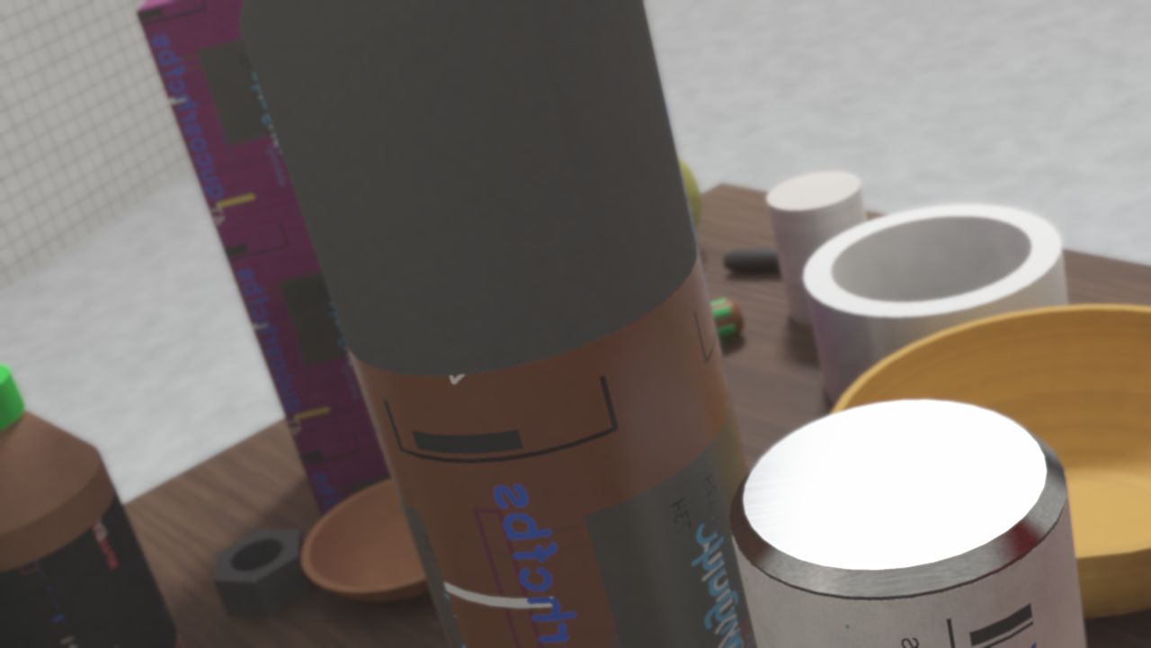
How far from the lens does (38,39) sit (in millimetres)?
3921

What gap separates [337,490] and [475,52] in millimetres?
327

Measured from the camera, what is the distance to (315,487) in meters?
0.58

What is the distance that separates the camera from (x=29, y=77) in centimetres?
389.3

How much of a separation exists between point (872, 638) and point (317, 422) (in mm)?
315

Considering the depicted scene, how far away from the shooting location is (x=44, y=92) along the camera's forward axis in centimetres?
393.8

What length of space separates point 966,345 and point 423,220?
0.27 m

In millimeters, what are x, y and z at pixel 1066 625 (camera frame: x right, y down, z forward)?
(105, 65, 317)

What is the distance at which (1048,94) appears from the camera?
3291 mm

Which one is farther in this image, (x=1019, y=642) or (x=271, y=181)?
(x=271, y=181)

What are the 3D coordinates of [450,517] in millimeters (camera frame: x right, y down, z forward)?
(-29, 45, 345)

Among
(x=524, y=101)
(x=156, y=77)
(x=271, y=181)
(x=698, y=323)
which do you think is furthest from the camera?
(x=156, y=77)

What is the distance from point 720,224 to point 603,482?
45.2 cm

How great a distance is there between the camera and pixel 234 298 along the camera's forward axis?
3.35 m

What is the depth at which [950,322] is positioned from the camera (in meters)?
0.53

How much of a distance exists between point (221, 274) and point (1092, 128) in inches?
78.31

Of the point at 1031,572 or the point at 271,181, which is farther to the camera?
the point at 271,181

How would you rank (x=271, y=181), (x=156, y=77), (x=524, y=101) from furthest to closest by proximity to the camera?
(x=156, y=77)
(x=271, y=181)
(x=524, y=101)

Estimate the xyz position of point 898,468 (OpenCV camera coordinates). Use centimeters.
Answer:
(7.2, 3.2, 33.0)

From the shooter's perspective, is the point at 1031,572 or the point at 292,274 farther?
the point at 292,274

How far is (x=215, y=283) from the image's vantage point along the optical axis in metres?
3.48

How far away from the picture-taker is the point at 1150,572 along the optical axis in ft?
1.28

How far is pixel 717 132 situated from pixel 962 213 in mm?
3027
